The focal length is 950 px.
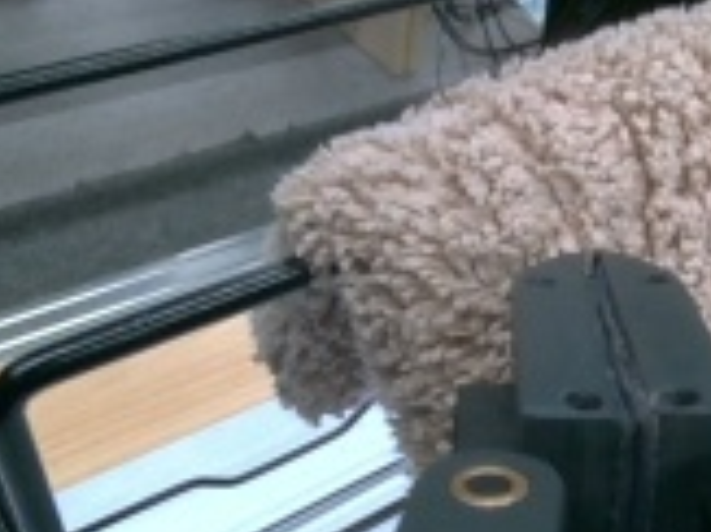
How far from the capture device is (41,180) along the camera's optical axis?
4.938 ft

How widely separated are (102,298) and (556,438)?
130.5cm

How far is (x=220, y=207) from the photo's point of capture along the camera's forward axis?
149.5 centimetres

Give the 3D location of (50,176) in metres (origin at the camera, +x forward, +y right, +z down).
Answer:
(1.518, -0.455, -0.135)

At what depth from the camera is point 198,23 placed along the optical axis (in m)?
1.881

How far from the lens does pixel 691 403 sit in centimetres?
7.7

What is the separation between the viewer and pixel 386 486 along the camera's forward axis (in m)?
0.407

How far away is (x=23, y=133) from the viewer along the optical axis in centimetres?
158.9

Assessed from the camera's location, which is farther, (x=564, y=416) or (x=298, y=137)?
(x=298, y=137)

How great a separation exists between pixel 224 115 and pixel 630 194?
5.134 feet

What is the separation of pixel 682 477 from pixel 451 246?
0.068m

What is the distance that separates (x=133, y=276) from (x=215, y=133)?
36.9cm

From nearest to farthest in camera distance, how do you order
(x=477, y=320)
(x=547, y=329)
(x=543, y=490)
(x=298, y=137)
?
1. (x=543, y=490)
2. (x=547, y=329)
3. (x=477, y=320)
4. (x=298, y=137)

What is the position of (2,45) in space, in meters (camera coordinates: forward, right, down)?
(1.764, -0.609, -0.386)

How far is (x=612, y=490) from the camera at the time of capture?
7.7cm

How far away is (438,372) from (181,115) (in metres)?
1.575

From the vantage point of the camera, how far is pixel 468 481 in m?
0.069

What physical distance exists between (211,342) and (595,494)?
1.370 feet

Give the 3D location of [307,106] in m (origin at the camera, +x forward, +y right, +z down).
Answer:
(1.710, -0.078, -0.281)

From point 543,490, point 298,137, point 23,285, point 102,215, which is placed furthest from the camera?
point 298,137

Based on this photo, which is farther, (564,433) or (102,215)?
(102,215)

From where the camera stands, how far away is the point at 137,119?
1.639 meters

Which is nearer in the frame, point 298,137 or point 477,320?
point 477,320
